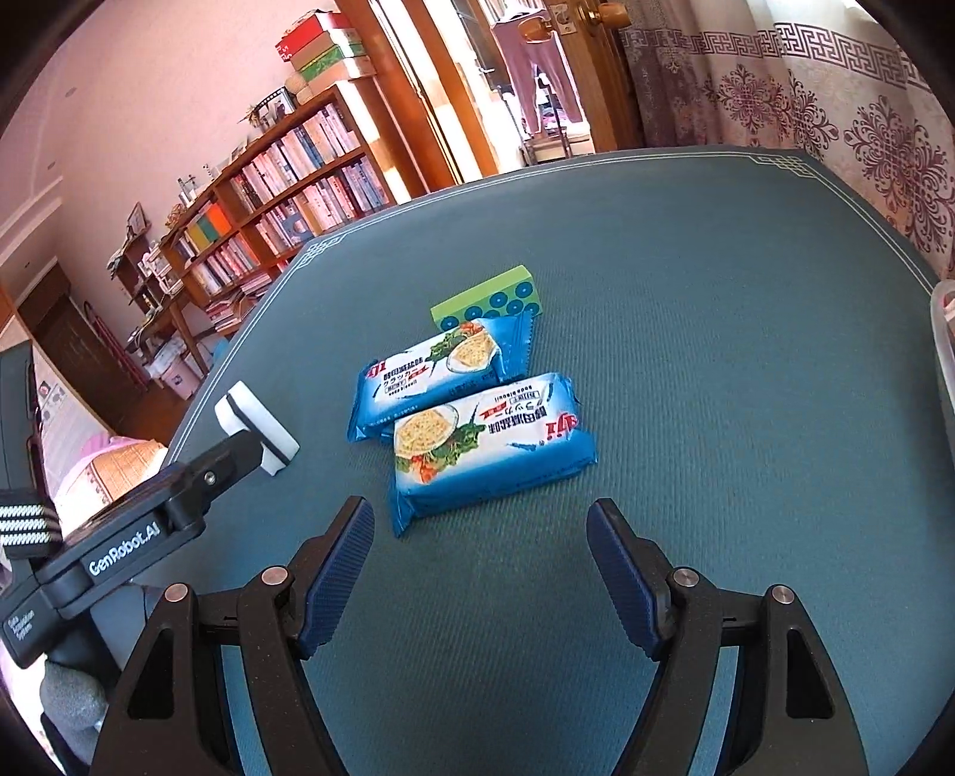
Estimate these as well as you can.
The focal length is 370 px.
The true width of the blue packet at pixel [512, 437] is 1.8 inches.
The longest measurement of the blue packet at pixel [512, 437] is around 3.1 inches.
In this photo, of the bookshelf at pixel [336, 163] and the small green box at pixel [512, 292], the more distant one is the bookshelf.
